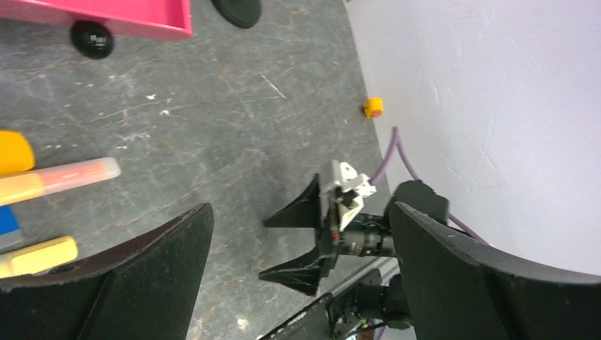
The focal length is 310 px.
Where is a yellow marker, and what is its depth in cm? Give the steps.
Pixel: (18, 159)
Endpoints: (17, 132), (17, 172)
Span in the image = 172 - 132 = 40 px
Physical span ≈ 3.5 cm
Distance from the camera = focal length × physical span / span in the image = 310 × 3.5 / 40 = 27.1 cm
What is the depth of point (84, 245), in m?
0.303
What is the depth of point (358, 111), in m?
0.791
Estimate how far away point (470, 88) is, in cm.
72.7
